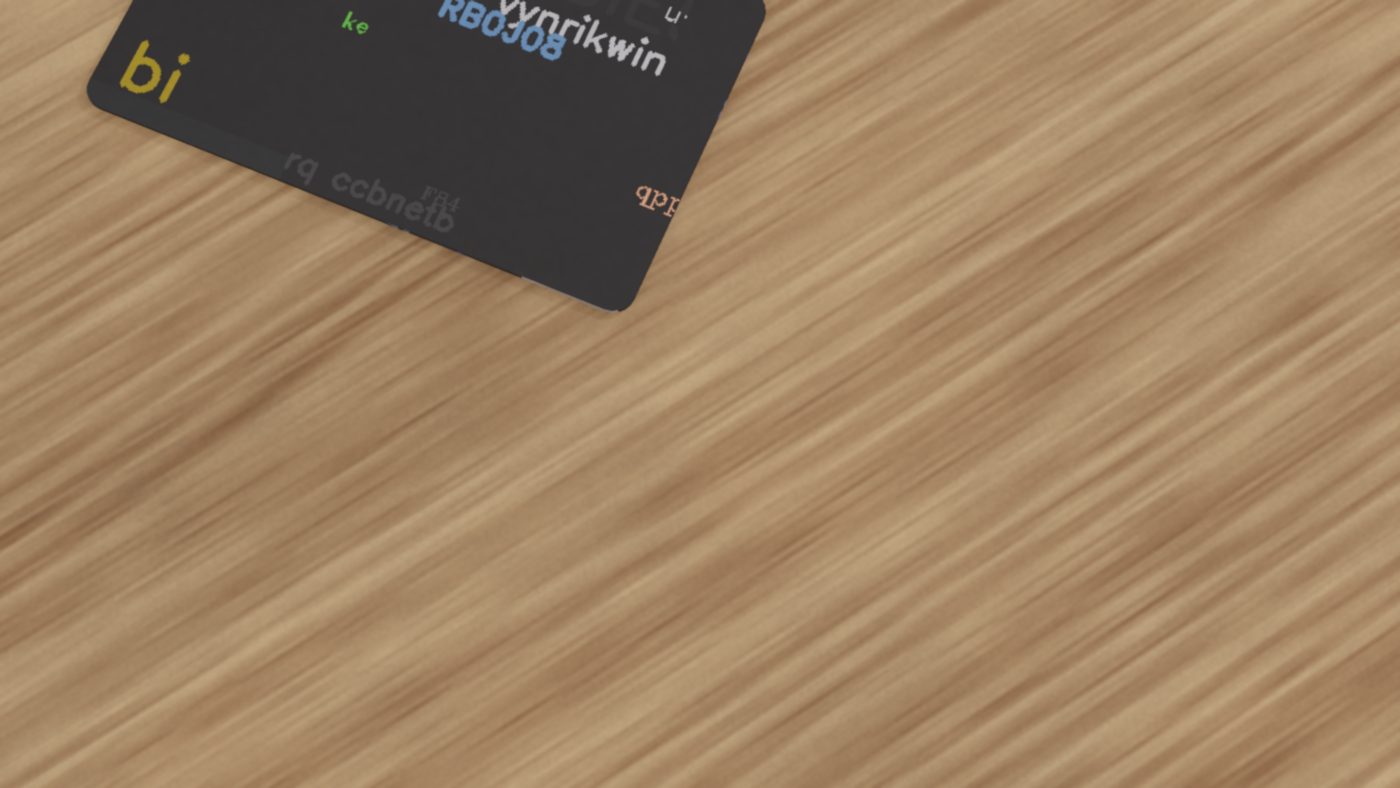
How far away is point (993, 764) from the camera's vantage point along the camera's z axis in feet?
1.183

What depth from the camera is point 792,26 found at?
396 mm

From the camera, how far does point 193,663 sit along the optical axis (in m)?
0.365

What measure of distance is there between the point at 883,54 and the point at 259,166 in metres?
0.091

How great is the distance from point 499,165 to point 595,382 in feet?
0.116

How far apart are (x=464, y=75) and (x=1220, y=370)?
11.6cm

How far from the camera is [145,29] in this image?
395 millimetres

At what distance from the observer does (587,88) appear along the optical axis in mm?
392

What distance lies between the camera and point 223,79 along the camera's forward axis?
0.392 metres

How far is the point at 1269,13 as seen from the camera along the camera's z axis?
15.61 inches

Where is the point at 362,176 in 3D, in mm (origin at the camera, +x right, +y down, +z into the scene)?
(-48, -31, 387)

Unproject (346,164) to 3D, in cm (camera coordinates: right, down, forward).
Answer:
(-5.1, -3.3, 38.8)

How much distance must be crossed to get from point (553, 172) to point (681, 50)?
0.027 m

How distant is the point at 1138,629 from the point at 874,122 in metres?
0.082

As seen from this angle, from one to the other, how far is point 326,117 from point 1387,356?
0.154 metres

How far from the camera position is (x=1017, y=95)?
1.287 feet

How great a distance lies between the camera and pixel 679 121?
15.35 inches

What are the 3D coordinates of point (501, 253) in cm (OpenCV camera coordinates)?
(-2.8, -2.0, 38.3)
